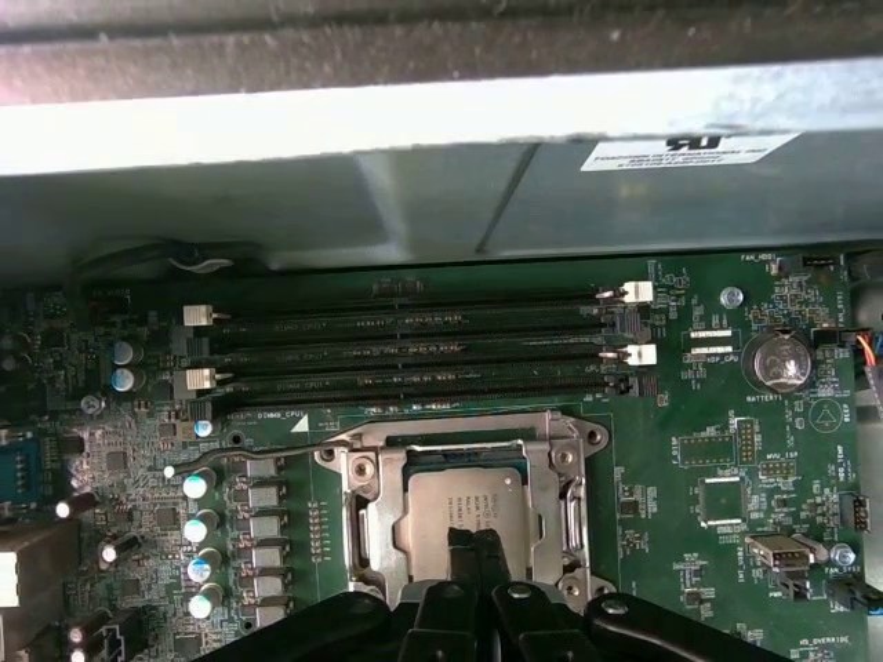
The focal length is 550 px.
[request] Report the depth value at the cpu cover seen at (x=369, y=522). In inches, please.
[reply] 7.3 inches
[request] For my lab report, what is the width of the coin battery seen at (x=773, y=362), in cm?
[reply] 2.4 centimetres
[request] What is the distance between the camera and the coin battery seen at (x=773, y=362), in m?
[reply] 0.188 metres
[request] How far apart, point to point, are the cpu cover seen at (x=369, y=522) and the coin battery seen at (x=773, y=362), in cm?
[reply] 15.0 centimetres
